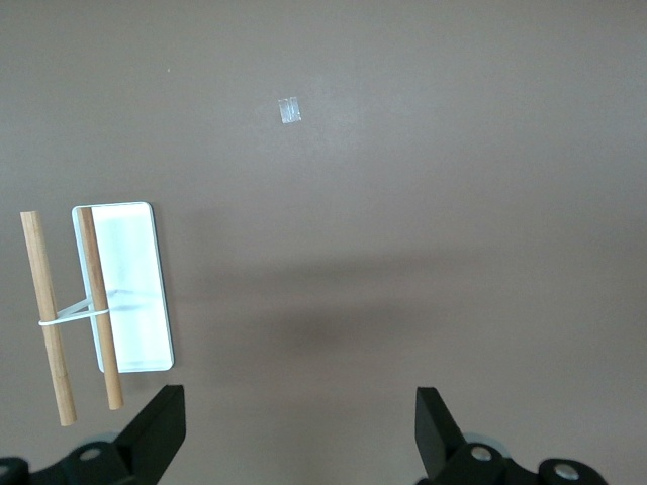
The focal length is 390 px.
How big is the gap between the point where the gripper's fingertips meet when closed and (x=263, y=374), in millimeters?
431

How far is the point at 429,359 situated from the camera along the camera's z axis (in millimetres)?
561

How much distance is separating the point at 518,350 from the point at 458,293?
0.123 metres

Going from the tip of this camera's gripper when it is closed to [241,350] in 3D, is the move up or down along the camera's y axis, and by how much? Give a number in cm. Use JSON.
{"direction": "down", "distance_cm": 8.7}

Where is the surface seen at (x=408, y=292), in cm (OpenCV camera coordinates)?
(11.4, 6.4, 54.6)

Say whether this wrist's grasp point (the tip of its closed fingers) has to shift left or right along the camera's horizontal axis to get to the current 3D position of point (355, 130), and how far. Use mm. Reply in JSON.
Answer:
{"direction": "right", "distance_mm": 48}

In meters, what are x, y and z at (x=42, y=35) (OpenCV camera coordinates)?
(-0.365, -0.272, 0.501)

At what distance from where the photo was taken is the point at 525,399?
56.9 centimetres

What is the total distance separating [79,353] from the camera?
568 mm

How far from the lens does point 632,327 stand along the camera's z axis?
549mm

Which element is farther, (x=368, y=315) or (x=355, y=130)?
(x=368, y=315)

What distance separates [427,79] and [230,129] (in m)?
0.263

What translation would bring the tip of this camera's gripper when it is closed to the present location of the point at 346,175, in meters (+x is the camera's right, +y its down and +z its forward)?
(0.036, -0.157, 0.358)

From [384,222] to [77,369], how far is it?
49.6 centimetres

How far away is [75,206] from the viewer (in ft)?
1.754

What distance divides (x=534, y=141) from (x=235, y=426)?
58.3 centimetres

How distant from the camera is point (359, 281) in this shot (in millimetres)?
545

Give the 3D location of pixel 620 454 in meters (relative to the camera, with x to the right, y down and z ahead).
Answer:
(0.437, 0.309, 0.580)

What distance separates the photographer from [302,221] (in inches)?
20.98

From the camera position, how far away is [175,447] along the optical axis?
0.472 feet

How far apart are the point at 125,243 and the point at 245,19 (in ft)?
1.102

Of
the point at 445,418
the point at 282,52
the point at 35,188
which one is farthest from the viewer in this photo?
the point at 35,188

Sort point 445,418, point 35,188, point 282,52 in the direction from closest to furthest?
point 445,418
point 282,52
point 35,188

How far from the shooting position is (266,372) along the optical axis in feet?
1.866

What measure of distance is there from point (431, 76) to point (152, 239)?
0.431 meters

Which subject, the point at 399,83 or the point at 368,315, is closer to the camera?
the point at 399,83

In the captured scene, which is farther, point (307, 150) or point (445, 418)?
point (307, 150)
